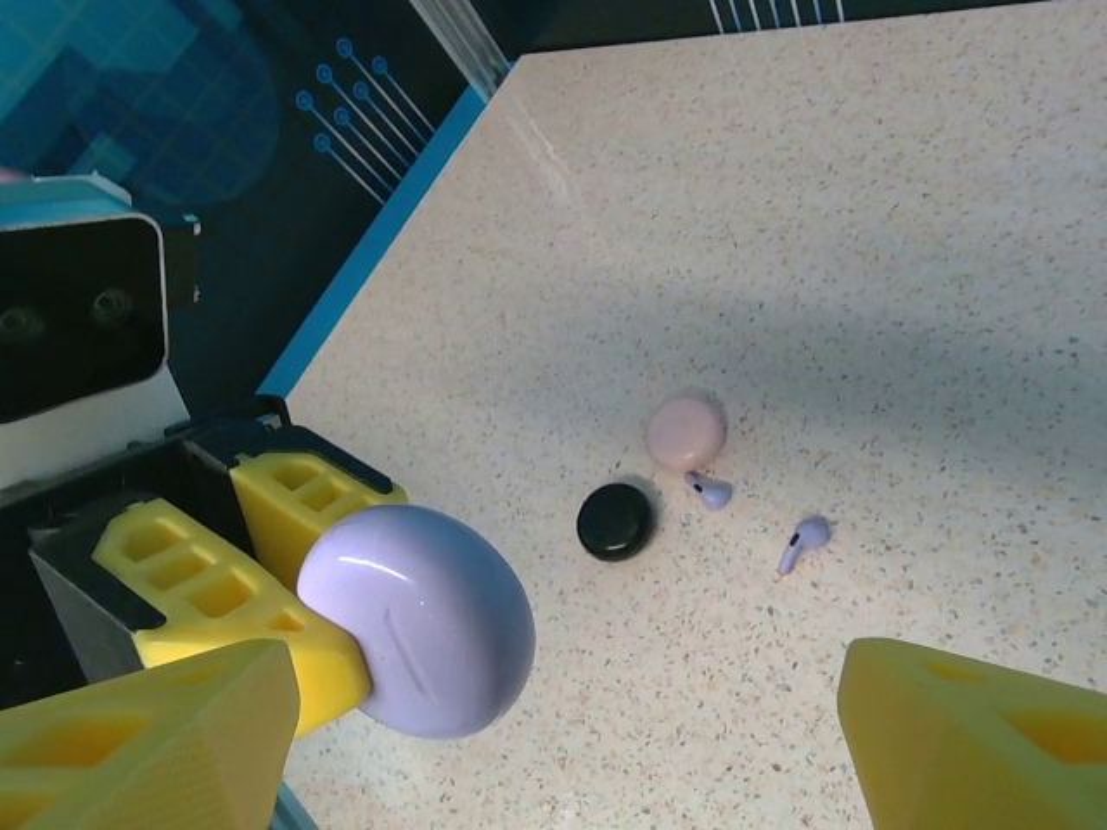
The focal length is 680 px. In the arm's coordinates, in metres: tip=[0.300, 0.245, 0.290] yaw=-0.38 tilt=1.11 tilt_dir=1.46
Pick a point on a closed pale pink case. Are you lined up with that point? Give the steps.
Closed pale pink case: at (687, 426)
Spot straight below the gripper: (865, 804)
Offset right in the picture: about -0.051 m
Offset up in the picture: about 0.203 m
Picture right, in the arm's axes = (cos(yaw), sin(yaw)) = (cos(-0.38), sin(-0.38)) = (0.929, -0.371)
Picture up, in the arm's axes = (-sin(yaw), cos(yaw)) = (0.371, 0.929)
Move = offset right * picture right + offset up * picture up = -0.051 * (0.929, -0.371) + 0.203 * (0.371, 0.929) = (0.028, 0.208) m
Goal = tip + move = (0.300, 0.245) + (0.028, 0.208) = (0.328, 0.453) m
Length of the move = sqrt(0.028^2 + 0.208^2) = 0.210 m
Lined up (within 0.02 m)? 0.210 >= 0.02, so no
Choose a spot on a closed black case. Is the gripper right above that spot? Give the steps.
Closed black case: at (614, 517)
Spot straight below the gripper: (865, 804)
Offset right in the picture: about -0.103 m
Offset up in the picture: about 0.155 m
Picture right, in the arm's axes = (cos(yaw), sin(yaw)) = (cos(-0.38), sin(-0.38)) = (0.929, -0.371)
Picture up, in the arm's axes = (-sin(yaw), cos(yaw)) = (0.371, 0.929)
Move = offset right * picture right + offset up * picture up = -0.103 * (0.929, -0.371) + 0.155 * (0.371, 0.929) = (-0.038, 0.182) m
Goal = tip + move = (0.300, 0.245) + (-0.038, 0.182) = (0.262, 0.427) m
Length of the move = sqrt((-0.038)^2 + 0.182^2) = 0.186 m
Lined up (within 0.02 m)? 0.186 >= 0.02, so no
